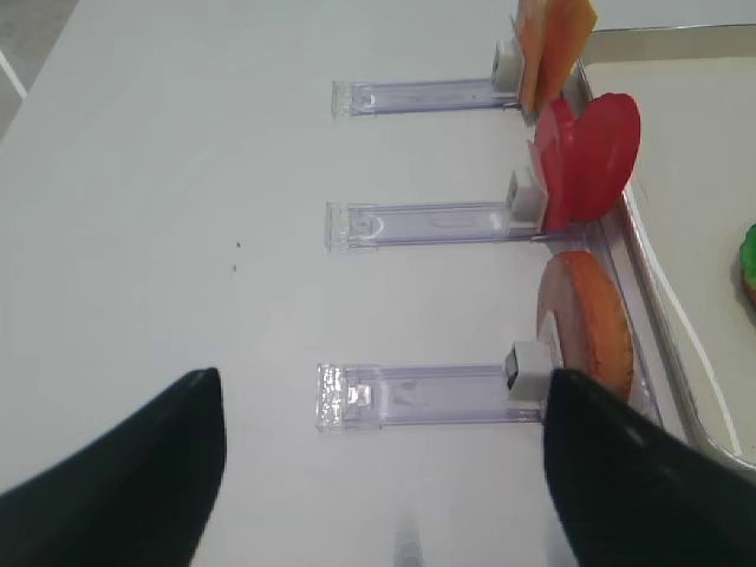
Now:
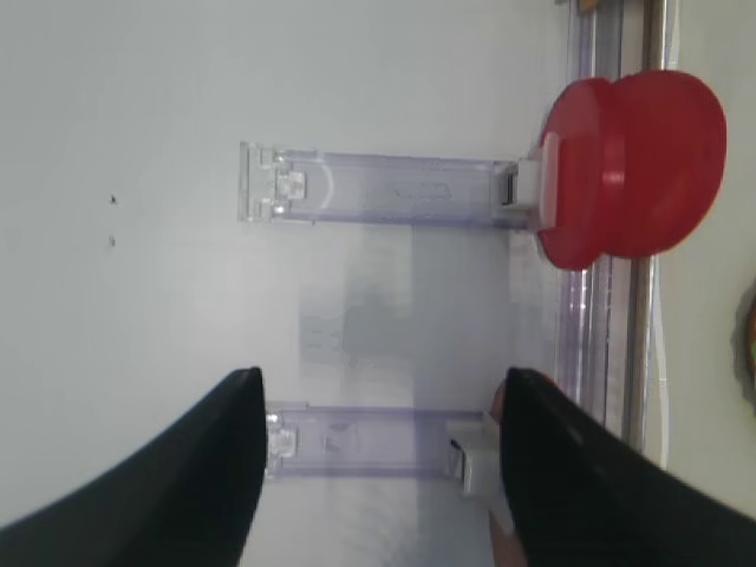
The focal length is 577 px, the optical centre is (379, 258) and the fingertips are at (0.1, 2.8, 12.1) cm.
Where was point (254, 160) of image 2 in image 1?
[335, 212]
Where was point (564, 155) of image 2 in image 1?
[544, 162]
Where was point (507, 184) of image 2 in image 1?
[512, 193]
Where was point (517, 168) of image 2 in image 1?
[515, 172]
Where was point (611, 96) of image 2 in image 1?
[564, 109]
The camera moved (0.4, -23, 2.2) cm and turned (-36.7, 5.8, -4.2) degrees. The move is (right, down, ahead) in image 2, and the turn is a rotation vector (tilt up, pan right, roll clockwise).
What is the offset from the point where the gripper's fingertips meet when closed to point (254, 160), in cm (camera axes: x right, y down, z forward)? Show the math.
Same point in image 1: (335, 212)
Lens distortion: small
Corrected for the turn = (335, 212) rotated by (36.7, -5.8, 4.2) degrees = (271, -261)
Shift in y = -261 - 160 = -421 px
Pixels from centre = -261 - 258 = -519 px
Depth = (focal length * move down - pixels from centre * move ahead) / shift = (577 * (-23) - (-519) * 2.2) / (-421) = (-13271 - (-1141.8)) / (-421) = -12129.2 / (-421) = 28.8 cm
Right of the camera = (x - centre x) * depth / focal length = (254 - 379) * 28.8 / 577 = -6.2 cm
Down from the camera = (y - centre y) * depth / focal length = (160 - 258) * 28.8 / 577 = -4.9 cm
Offset = (right, down, depth) - fingertips = (-6.2, -4.9, 28.8) - (0.1, 2.8, 12.1) = (-6.3, -7.7, 16.7) cm
Between the fingers? no
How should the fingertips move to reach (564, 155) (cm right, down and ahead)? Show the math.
Same point in image 1: (544, 162)
Lens distortion: small
Corrected for the turn = (544, 162) rotated by (36.7, -5.8, 4.2) degrees = (559, -311)
Shift in y = -311 - 155 = -466 px
Pixels from centre = -311 - 258 = -569 px
Depth = (focal length * move down - pixels from centre * move ahead) / shift = (577 * (-23) - (-569) * 2.2) / (-466) = (-13271 - (-1251.8)) / (-466) = -12019.2 / (-466) = 25.8 cm
Right of the camera = (x - centre x) * depth / focal length = (564 - 379) * 25.8 / 577 = 8.3 cm
Down from the camera = (y - centre y) * depth / focal length = (155 - 258) * 25.8 / 577 = -4.6 cm
Offset = (right, down, depth) - fingertips = (8.3, -4.6, 25.8) - (0.1, 2.8, 12.1) = (8.2, -7.4, 13.7) cm
Between the fingers? no
